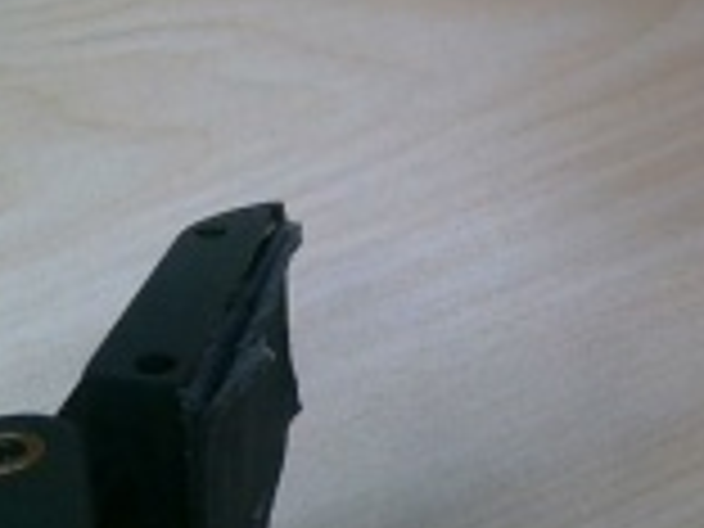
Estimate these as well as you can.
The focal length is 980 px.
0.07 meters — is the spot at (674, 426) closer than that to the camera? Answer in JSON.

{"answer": false}

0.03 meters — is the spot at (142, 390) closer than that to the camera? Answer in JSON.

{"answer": false}

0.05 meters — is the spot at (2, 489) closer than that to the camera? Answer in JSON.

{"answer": false}

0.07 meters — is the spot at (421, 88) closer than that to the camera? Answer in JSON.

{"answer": false}

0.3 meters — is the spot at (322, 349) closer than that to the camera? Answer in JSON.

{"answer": true}

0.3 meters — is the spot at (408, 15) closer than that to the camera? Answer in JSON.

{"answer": true}

